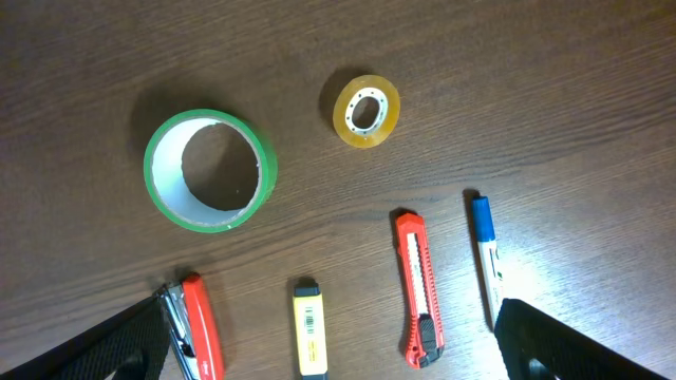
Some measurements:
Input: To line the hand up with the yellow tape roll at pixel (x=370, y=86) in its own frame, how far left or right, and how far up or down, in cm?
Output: right: 2.6, up: 3.3
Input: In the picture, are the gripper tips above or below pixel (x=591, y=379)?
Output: above
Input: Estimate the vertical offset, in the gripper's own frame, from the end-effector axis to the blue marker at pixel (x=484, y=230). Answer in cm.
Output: down: 8.4
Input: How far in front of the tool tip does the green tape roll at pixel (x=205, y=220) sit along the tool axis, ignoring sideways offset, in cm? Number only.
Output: 15.4
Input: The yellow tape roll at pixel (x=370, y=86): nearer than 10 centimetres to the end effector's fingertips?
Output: no
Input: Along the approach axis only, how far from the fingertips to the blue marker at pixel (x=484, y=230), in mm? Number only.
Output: 183
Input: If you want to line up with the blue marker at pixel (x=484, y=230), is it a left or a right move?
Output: right
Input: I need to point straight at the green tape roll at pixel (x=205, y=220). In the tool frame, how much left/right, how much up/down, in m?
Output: left: 0.099, down: 0.058
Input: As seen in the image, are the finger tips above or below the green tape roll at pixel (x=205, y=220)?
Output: below
